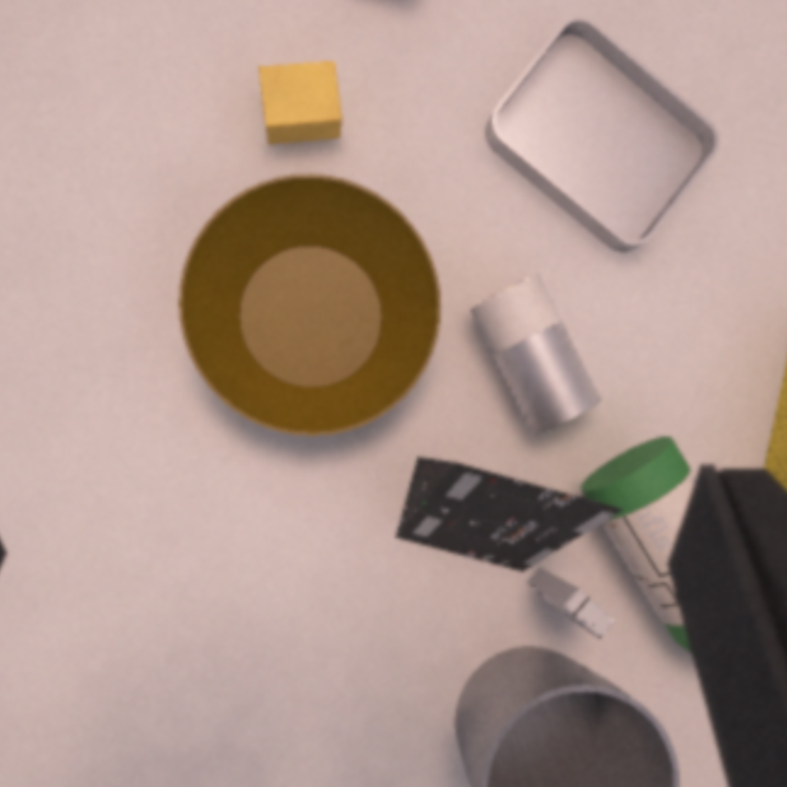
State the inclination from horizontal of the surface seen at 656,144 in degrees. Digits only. 0
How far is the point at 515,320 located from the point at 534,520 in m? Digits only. 0.09
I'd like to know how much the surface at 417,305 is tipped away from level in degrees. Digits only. 59
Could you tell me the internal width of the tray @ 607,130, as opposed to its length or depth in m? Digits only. 0.06
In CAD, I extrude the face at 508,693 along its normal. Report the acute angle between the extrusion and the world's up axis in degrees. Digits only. 88
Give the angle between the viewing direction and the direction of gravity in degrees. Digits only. 7
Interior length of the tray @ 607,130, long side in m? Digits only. 0.09
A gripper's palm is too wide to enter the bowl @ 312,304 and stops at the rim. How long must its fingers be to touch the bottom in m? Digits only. 0.03
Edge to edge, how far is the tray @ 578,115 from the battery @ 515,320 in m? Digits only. 0.04
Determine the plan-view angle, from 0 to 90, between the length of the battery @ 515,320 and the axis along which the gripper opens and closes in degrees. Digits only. 62
